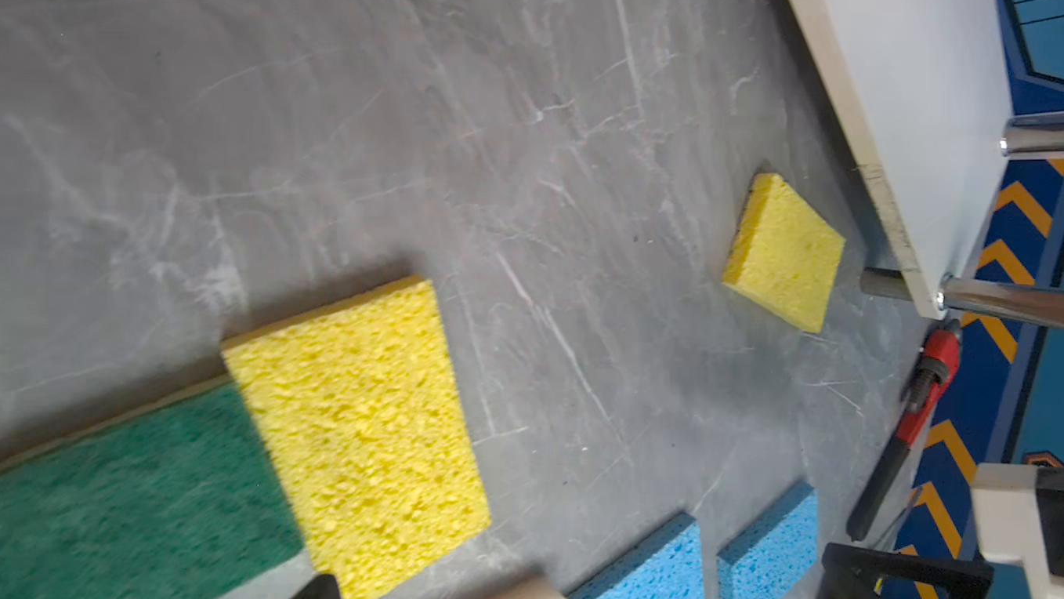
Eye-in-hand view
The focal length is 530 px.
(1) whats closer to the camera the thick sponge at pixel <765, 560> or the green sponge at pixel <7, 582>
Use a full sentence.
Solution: Comparing the thick sponge at pixel <765, 560> with the green sponge at pixel <7, 582>, the nearer to the camera is the green sponge.
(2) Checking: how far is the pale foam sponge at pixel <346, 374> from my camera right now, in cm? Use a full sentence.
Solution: From where the picture was taken, the pale foam sponge at pixel <346, 374> is about 20 centimetres away.
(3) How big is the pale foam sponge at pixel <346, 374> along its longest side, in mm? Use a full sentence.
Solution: The longest visible dimension of the pale foam sponge at pixel <346, 374> is 119 millimetres.
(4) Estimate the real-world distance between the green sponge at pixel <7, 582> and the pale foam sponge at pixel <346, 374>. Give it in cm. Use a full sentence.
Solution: Measured point to point, the green sponge at pixel <7, 582> and the pale foam sponge at pixel <346, 374> are 10 centimetres apart.
